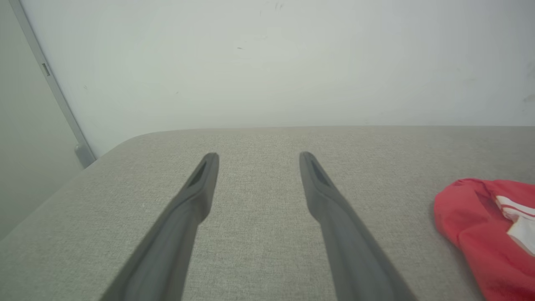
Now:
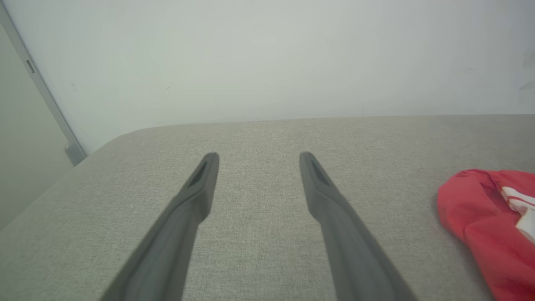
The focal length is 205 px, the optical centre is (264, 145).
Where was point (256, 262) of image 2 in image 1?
[260, 260]
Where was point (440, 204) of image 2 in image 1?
[436, 211]
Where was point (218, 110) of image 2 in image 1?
[225, 116]
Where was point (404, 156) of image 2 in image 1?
[404, 165]
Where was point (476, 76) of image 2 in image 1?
[477, 88]
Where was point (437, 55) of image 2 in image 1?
[439, 68]
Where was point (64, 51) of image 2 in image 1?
[79, 56]
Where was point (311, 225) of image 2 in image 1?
[313, 228]
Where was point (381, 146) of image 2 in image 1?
[382, 155]
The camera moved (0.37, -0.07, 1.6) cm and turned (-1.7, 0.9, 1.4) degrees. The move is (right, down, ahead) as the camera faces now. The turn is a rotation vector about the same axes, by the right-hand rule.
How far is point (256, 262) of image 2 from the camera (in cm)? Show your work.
Same point in image 1: (260, 260)
Lens distortion: small
Corrected for the turn = (260, 260) rotated by (1.7, -0.9, -1.4) degrees = (260, 252)
Shift in y = 252 − 262 = -10 px
Pixels from centre = 252 − 145 = 107 px
Depth = (focal length × move down − pixels from centre × move ahead) / shift = (205 × (-0.07) − 107 × 1.6) / (-10) = (-14.35 − 171.2) / (-10) = -185.55 / (-10) = 18.6 cm
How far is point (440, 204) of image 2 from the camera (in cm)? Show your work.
Same point in image 1: (436, 211)
Lens distortion: too large to triangulate
Depth ≈ 20.7 cm
